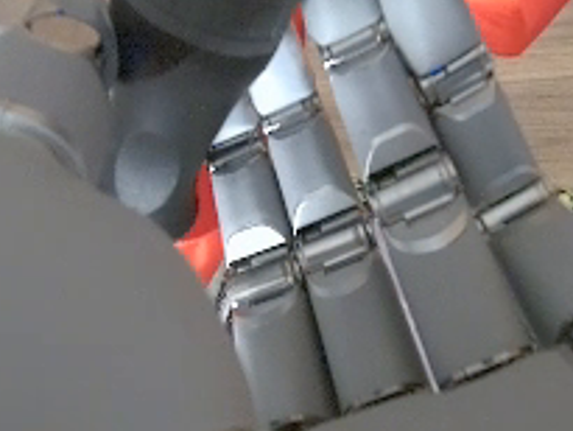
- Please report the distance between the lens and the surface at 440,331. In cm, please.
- 9.4 centimetres
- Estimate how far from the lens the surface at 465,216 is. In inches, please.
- 4.0 inches
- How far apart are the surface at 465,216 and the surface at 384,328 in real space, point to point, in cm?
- 2.2 centimetres
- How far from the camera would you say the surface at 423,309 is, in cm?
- 9.7 centimetres
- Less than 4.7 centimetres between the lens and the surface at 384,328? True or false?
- false
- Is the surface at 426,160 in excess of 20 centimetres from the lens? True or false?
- false
